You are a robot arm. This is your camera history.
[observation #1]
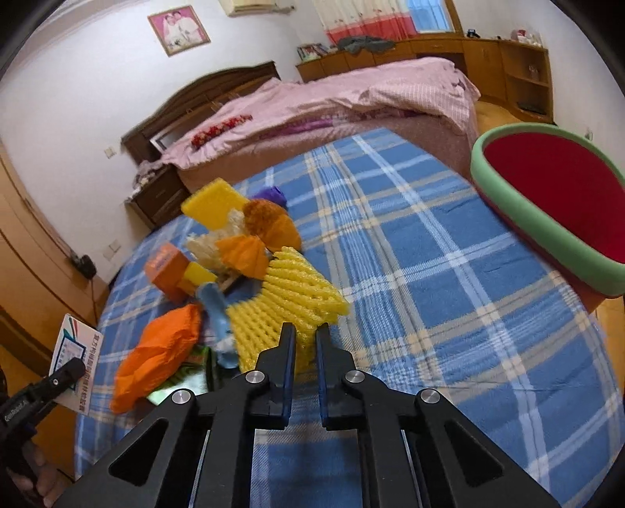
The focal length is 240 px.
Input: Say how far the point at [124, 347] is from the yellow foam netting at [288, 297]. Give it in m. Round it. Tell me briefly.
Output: Roughly 0.25 m.
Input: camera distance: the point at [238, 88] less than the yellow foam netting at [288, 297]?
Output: Nope
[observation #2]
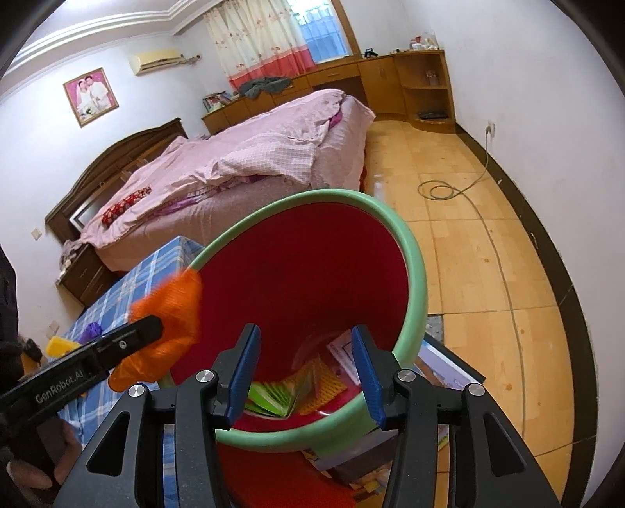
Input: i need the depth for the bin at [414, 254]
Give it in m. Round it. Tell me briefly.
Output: Close to 0.15 m.
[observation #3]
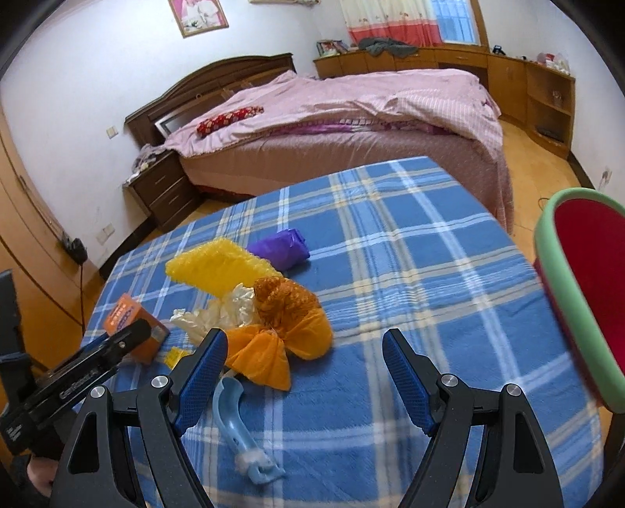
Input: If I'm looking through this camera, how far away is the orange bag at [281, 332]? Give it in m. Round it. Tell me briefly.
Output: Somewhere near 0.14 m.
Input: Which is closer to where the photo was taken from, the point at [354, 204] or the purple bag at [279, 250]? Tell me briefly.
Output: The purple bag at [279, 250], it seems.
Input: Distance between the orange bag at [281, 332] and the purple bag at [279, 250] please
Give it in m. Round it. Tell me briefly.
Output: About 0.08 m, straight-line.
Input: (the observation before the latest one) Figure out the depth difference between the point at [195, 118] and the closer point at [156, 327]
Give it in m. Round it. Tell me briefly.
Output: Around 2.57 m deeper.
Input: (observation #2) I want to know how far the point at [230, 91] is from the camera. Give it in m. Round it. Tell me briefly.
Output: About 2.74 m from the camera.
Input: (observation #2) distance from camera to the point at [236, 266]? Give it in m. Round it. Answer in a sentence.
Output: It's about 0.28 m away.
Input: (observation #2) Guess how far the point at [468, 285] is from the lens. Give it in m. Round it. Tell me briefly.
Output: Looks like 0.71 m.
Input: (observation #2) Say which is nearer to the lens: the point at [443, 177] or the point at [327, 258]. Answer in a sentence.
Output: The point at [327, 258] sits closer.
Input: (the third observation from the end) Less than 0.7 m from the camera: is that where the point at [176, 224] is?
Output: Yep
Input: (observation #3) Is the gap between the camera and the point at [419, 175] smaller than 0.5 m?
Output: Yep
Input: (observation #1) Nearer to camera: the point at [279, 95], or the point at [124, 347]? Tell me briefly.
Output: the point at [124, 347]
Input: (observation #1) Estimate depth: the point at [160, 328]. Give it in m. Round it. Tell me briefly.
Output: Around 0.17 m.
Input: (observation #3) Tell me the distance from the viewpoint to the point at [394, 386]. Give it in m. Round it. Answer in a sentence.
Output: I'd estimate 0.12 m.
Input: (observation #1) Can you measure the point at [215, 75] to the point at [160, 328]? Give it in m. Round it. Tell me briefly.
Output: Best guess: 2.69 m.
